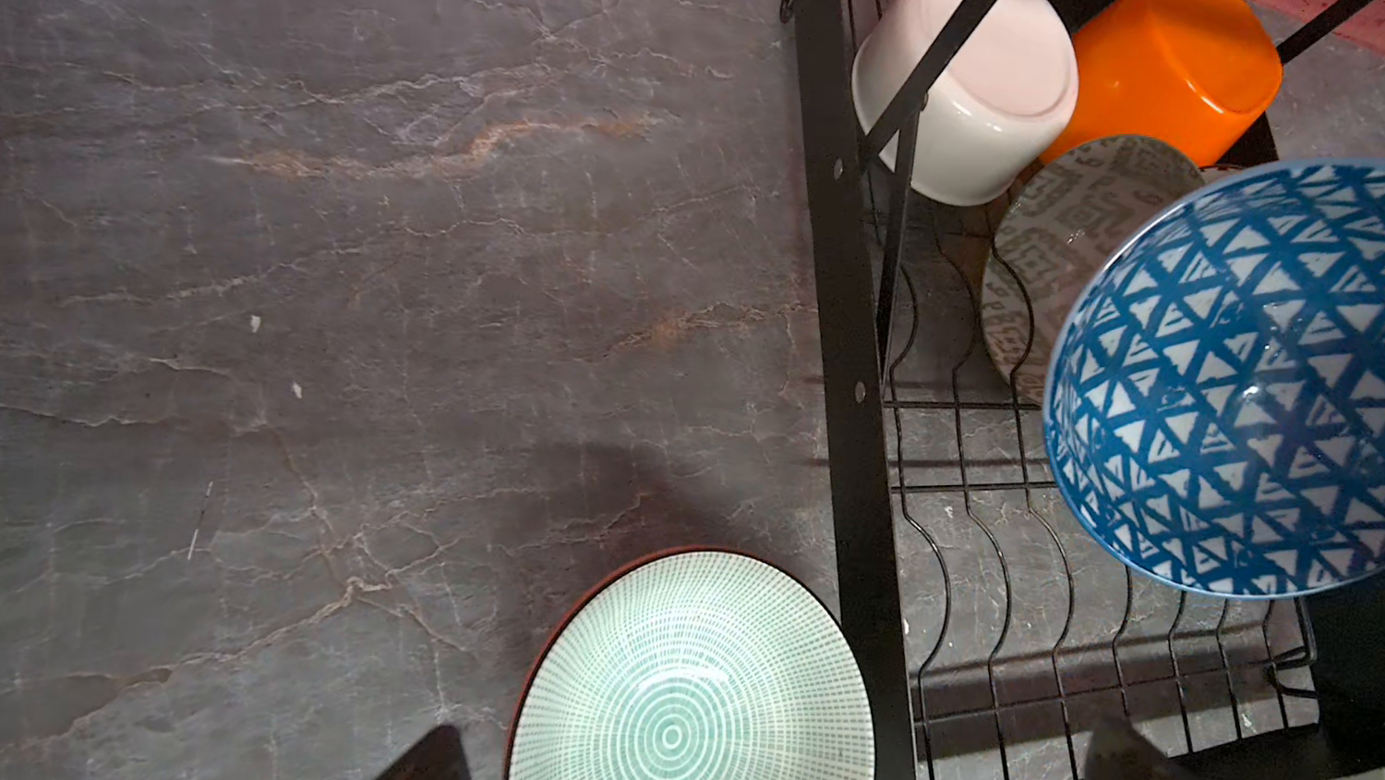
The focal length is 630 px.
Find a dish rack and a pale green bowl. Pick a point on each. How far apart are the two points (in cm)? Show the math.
Dish rack: at (1015, 640), depth ~ 30.6 cm
Pale green bowl: at (694, 748), depth ~ 22.7 cm
Gap in the image plane ~ 14.7 cm
Depth gap = 30.6 - 22.7 = 7.9 cm
Distance = sqrt(gap in the image plane**2 + depth gap**2) = sqrt(14.7**2 + 7.9**2) = 16.7 cm
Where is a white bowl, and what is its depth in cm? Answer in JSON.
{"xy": [1002, 97], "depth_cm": 28.7}
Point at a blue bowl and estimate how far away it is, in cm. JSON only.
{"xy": [1260, 459], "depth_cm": 20.7}
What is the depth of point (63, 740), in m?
0.19
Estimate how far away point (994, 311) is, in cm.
33.5
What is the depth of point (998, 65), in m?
0.29
